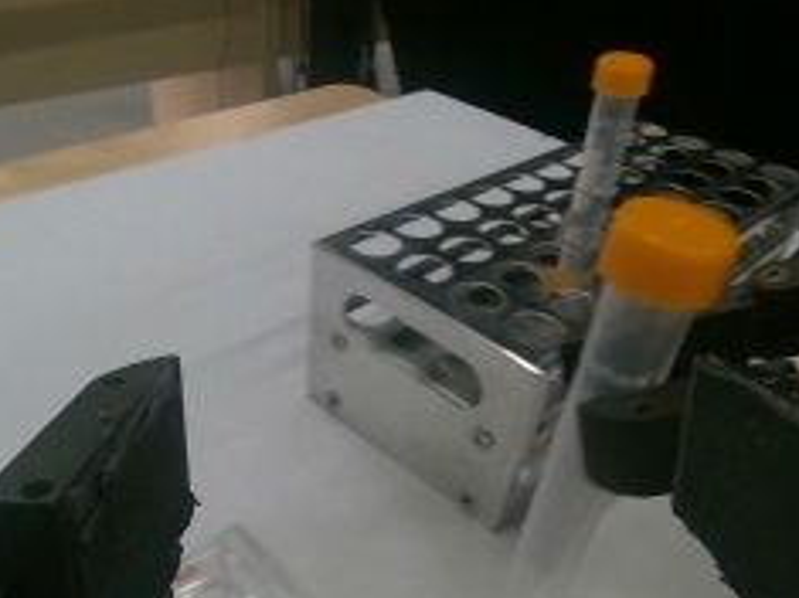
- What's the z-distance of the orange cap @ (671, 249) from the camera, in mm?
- 117 mm
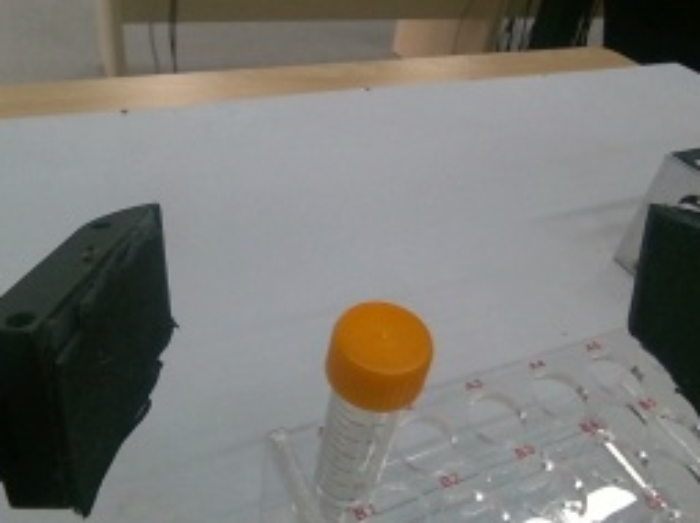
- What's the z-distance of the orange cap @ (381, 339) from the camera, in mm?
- 119 mm
